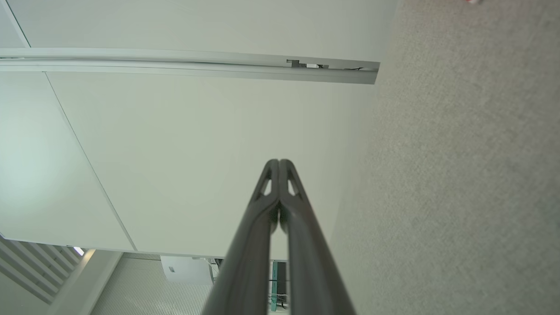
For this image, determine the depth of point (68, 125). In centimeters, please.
78.7 cm
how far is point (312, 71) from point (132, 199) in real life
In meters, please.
0.957 m
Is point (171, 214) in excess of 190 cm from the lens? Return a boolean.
false
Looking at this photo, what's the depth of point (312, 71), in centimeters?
65.5 cm
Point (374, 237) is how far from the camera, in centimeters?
30.8 cm
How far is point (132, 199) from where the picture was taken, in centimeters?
102.3 cm
